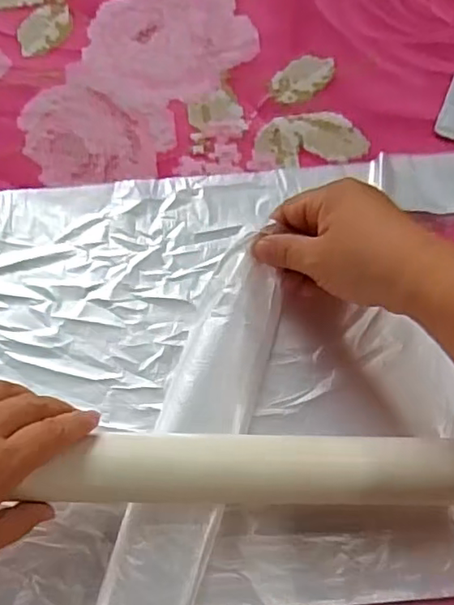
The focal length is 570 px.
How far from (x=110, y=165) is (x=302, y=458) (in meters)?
0.246

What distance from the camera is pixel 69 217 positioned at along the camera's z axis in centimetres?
41.1

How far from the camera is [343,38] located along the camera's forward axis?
486 mm

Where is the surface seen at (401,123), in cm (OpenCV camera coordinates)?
(12.1, -12.0, 46.0)

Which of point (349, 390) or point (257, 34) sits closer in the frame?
point (349, 390)

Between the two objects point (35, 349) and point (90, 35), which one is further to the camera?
point (90, 35)

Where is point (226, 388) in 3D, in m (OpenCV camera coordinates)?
(-0.001, 0.054, 0.354)

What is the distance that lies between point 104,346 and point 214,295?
0.079 meters

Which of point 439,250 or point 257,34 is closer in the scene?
point 439,250

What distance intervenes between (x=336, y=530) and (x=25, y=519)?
0.183 metres

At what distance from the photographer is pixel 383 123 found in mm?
458

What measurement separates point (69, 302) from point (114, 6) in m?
0.240

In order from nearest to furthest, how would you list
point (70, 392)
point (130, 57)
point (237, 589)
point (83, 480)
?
point (83, 480)
point (237, 589)
point (70, 392)
point (130, 57)

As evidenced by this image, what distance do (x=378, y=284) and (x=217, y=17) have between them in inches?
10.75

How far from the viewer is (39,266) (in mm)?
394

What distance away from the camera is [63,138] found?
43.5 cm

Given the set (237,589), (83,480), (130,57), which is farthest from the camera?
(130,57)

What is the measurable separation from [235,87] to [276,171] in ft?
0.241

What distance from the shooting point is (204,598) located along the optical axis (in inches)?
12.31

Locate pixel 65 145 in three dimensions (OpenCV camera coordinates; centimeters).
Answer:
(-11.7, -10.9, 43.4)

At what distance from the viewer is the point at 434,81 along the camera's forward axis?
0.474 meters

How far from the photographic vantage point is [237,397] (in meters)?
0.354

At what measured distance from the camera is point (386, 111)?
1.520ft
